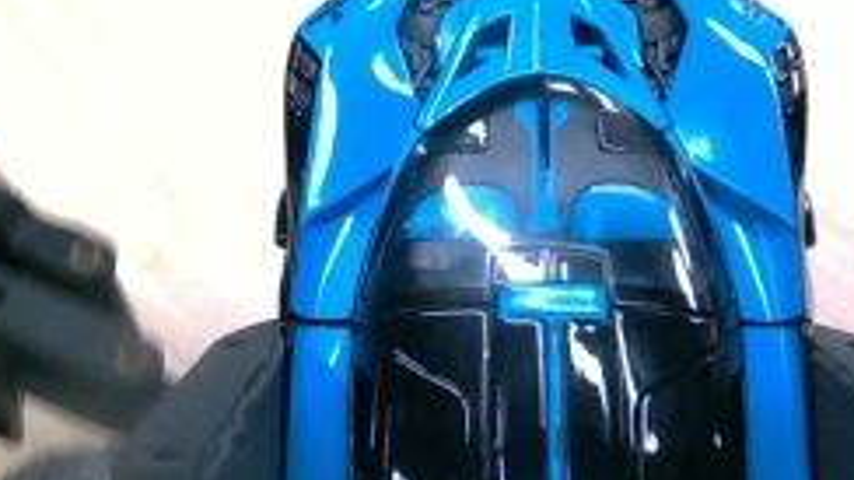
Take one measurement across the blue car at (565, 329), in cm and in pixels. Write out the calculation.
Actual span ≈ 5.5 cm
Edges: (290, 335), (805, 325)
Span in pixels = sqrt((805 - 290)^2 + (335 - 325)^2) = 515 px
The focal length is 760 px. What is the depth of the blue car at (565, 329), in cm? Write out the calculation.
Depth = focal length * actual span / span in pixels = 760 * 5.5 / 515 = 8.1 cm
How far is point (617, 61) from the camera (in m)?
0.085
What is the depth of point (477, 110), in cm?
8.4
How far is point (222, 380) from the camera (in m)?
0.075
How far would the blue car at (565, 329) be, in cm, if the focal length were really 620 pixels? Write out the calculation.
Depth = focal length * actual span / span in pixels = 620 * 5.5 / 515 = 6.6 cm
